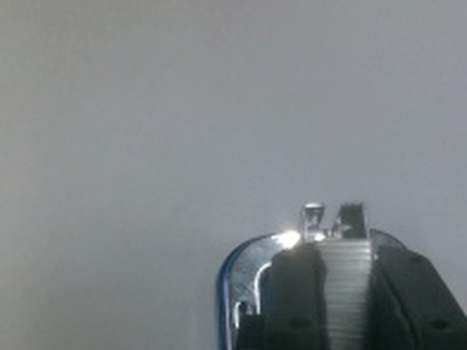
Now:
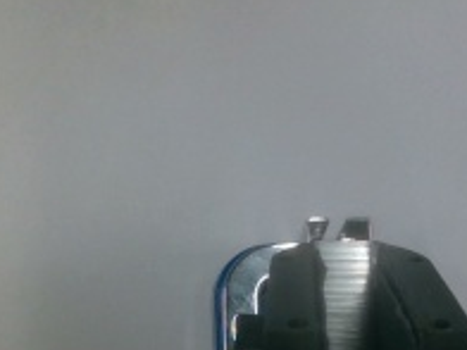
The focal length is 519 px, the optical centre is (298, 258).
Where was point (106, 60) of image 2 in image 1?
[106, 66]
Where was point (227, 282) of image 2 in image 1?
[228, 273]
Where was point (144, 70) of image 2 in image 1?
[143, 74]
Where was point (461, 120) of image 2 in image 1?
[454, 114]
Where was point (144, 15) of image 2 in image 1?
[142, 21]
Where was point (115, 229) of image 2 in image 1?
[118, 226]
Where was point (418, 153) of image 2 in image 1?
[412, 148]
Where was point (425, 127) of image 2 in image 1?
[419, 122]
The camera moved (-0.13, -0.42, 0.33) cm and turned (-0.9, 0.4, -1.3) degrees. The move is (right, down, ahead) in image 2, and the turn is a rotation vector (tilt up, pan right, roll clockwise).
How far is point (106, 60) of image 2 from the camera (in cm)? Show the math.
Match in image 1: (106, 66)
Lens distortion: small
Corrected for the turn = (106, 66) rotated by (0.9, -0.4, 1.3) degrees = (105, 52)
Disparity in y = 52 - 60 = -8 px, too small to triangulate
Depth ~ 17.0 cm
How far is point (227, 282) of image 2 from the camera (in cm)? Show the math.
Match in image 1: (228, 273)
Lens distortion: small
Corrected for the turn = (228, 273) rotated by (0.9, -0.4, 1.3) degrees = (224, 263)
Disparity in y = 263 - 282 = -19 px
Pixels from centre = 263 - 258 = 5 px
Depth = (focal length * move down - pixels from centre * move ahead) / disparity = (519 * (-0.42) - 5 * 0.33) / (-19) = (-217.98 - 1.65) / (-19) = -219.63 / (-19) = 11.6 cm
